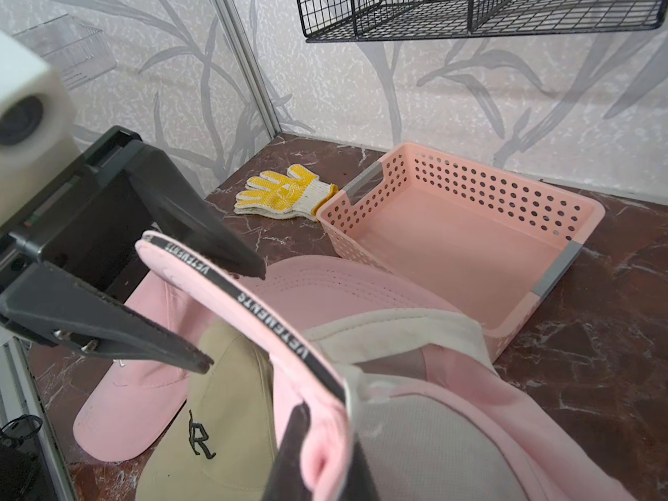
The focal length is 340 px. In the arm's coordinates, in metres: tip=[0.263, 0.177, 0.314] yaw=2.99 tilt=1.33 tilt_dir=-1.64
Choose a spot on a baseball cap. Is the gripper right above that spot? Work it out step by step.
Baseball cap: at (205, 473)
Spot straight below the gripper: (319, 419)
Gap right in the picture: about -0.217 m
Gap up in the picture: about 0.074 m (measured parallel to the ground, though from here the point appears below the landing spot)
Picture right, in the arm's axes = (cos(yaw), sin(yaw)) = (cos(2.99), sin(2.99)) = (-0.989, 0.151)
Picture up, in the arm's axes = (-sin(yaw), cos(yaw)) = (-0.151, -0.989)
Move = gap right * picture right + gap up * picture up = -0.217 * (-0.989, 0.151) + 0.074 * (-0.151, -0.989) = (0.203, -0.106) m
Goal = tip + move = (0.263, 0.177) + (0.203, -0.106) = (0.466, 0.071) m
Length of the move = sqrt(0.203^2 + (-0.106)^2) = 0.229 m
Lined up (within 0.02 m)? 0.229 >= 0.02, so no
